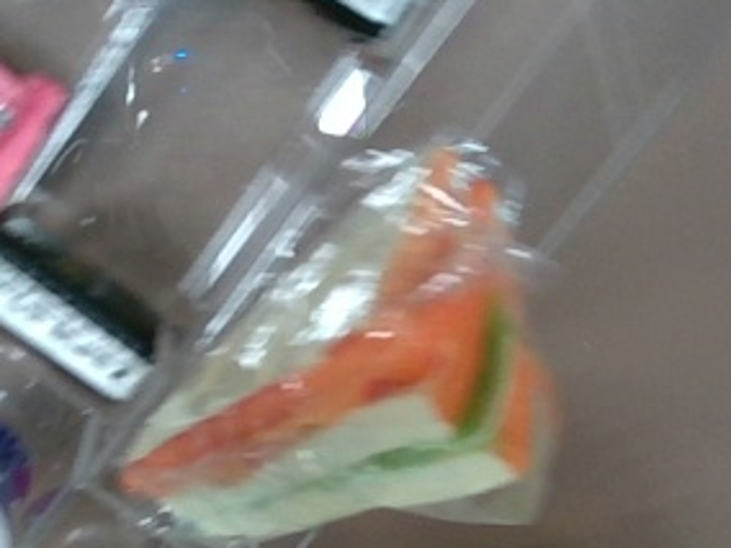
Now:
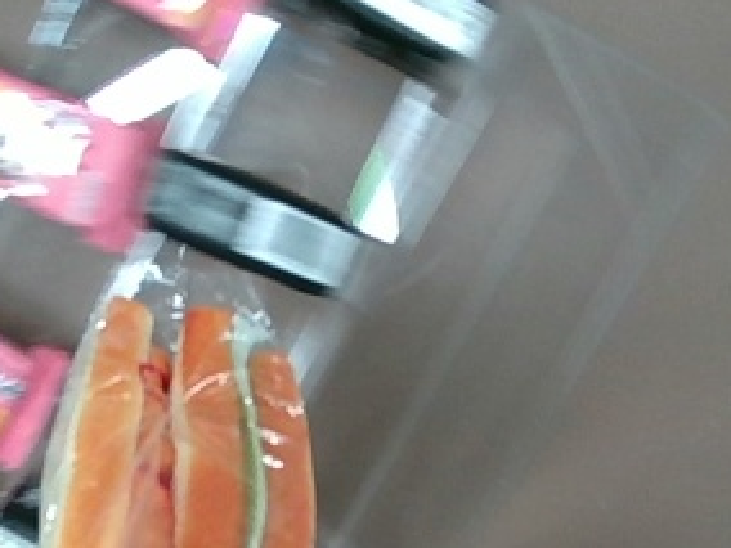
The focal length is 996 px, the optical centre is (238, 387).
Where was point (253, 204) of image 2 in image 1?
out of view
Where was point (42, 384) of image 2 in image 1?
[31, 118]
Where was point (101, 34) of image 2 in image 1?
out of view
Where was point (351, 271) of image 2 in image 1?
[410, 14]
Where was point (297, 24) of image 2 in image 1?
out of view
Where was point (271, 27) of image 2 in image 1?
out of view
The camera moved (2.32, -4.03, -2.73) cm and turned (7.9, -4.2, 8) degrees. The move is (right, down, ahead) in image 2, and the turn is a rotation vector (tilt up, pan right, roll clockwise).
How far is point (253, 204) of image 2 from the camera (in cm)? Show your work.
In image 1: out of view, so can't triangulate
Estimated depth ≈ 33.3 cm
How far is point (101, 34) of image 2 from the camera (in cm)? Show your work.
In image 1: out of view, so can't triangulate
Estimated depth ≈ 45.9 cm
